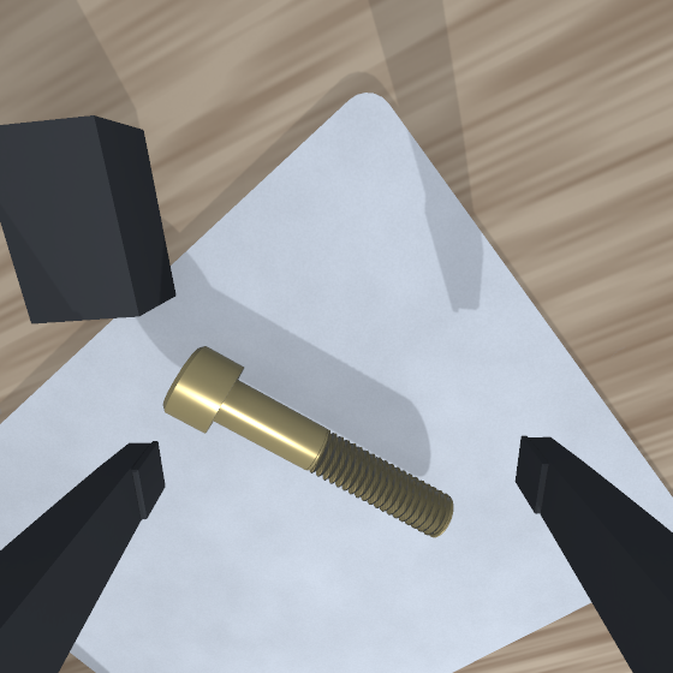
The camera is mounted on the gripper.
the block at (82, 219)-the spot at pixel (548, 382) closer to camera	The block at (82, 219).
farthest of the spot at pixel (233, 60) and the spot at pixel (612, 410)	The spot at pixel (612, 410).
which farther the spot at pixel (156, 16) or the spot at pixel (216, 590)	The spot at pixel (216, 590).
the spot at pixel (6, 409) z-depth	17cm.
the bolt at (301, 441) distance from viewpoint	14cm.
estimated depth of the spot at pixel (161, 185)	14cm.
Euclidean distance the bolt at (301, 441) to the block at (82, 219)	9cm.
